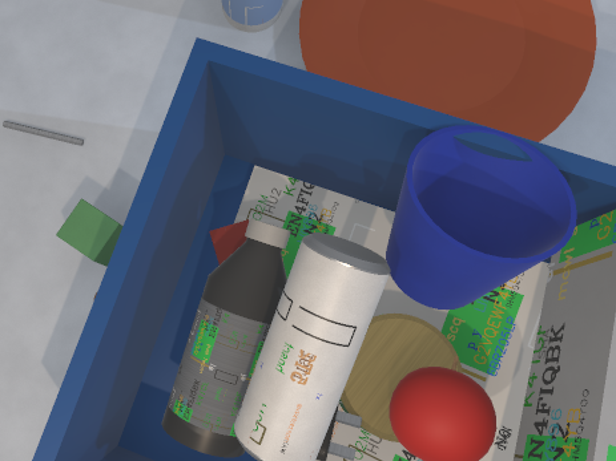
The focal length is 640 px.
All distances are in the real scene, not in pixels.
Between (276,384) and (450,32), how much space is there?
1.331 feet

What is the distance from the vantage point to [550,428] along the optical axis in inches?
15.14

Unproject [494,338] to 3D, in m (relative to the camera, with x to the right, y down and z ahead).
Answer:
(0.128, 0.075, 0.482)

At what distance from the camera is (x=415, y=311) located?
19.61 inches

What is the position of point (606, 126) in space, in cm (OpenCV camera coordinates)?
(26.7, -9.6, 62.9)

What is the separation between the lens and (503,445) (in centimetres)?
47.5

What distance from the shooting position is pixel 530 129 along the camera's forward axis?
605mm

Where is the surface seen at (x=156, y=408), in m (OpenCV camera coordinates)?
(-0.133, 0.156, 0.553)

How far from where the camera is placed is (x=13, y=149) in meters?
0.580

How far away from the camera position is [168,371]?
0.559 m

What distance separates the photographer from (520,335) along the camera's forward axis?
47.7cm

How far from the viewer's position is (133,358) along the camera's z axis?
1.562 ft

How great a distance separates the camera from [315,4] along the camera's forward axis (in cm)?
60.8
